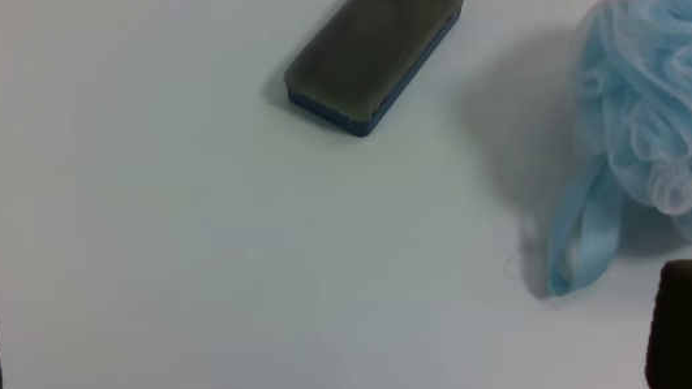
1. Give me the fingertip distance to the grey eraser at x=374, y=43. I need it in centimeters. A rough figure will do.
The grey eraser at x=374, y=43 is 25 cm away.
